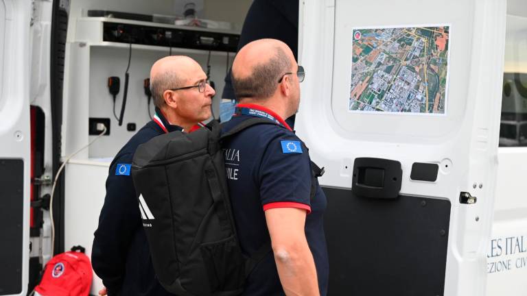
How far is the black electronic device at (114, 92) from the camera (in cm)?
525.4
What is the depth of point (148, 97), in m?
5.426
